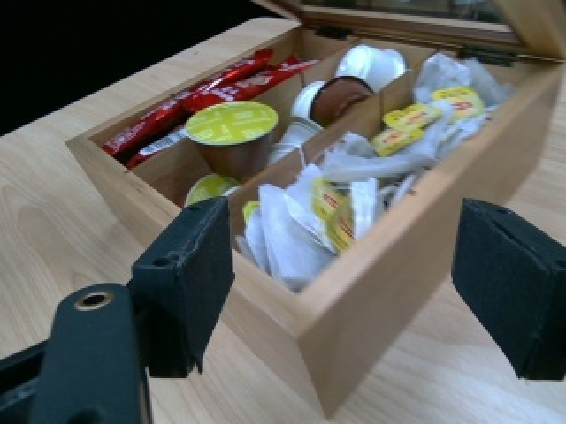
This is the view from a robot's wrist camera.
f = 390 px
the box near (x=398, y=257) distance from viewpoint: 15.3 cm
the yellow-topped capsule near (x=232, y=124) distance from viewpoint: 21.9 cm
the spot at (x=52, y=308) distance from viewpoint: 26.3 cm
